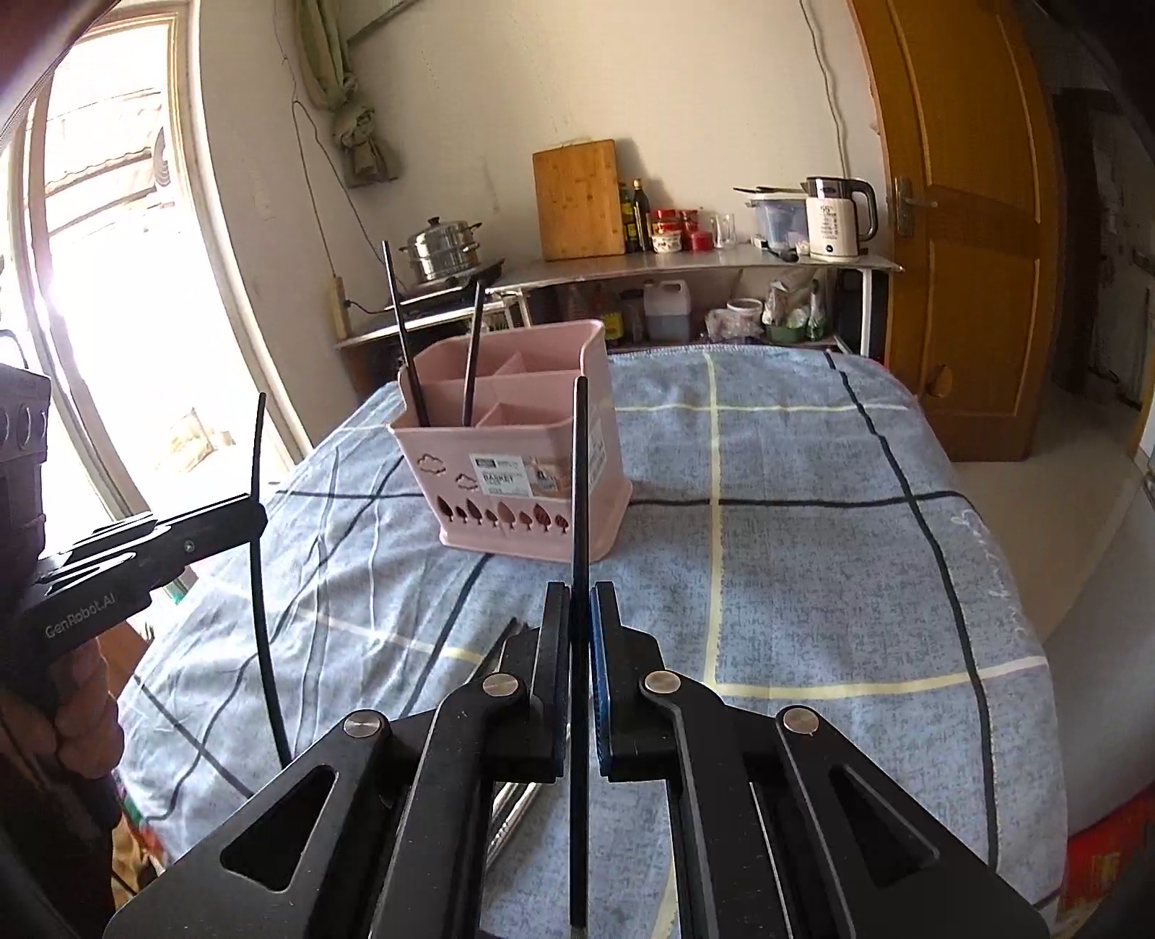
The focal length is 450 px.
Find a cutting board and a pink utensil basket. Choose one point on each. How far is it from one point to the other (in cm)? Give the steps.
Cutting board: at (579, 204), depth ≈ 132.0 cm
Pink utensil basket: at (495, 480), depth ≈ 28.8 cm
Offset in the image plane ≈ 97.3 cm
Depth offset = 132.0 - 28.8 = 103.2 cm
Total distance = √(offset in the image plane² + depth offset²) = √(97.3² + 103.2²) = 141.8 cm
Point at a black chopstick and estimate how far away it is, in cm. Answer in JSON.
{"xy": [403, 334], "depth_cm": 30.3}
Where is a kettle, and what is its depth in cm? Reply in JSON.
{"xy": [831, 210], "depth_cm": 83.0}
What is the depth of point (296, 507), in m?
0.447
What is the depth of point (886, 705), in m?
0.165
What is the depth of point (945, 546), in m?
0.225
